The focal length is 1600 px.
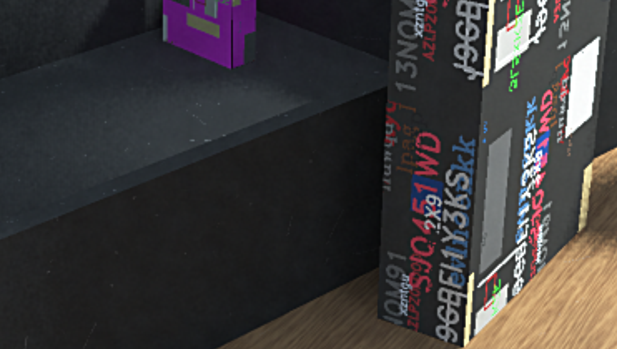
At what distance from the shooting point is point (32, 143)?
3.637 feet

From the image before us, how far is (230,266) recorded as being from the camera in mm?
872

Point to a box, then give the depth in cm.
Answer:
(210,7), 123.1 cm

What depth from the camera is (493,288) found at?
90.9cm

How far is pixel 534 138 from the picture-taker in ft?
2.972

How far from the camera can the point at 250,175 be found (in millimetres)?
858
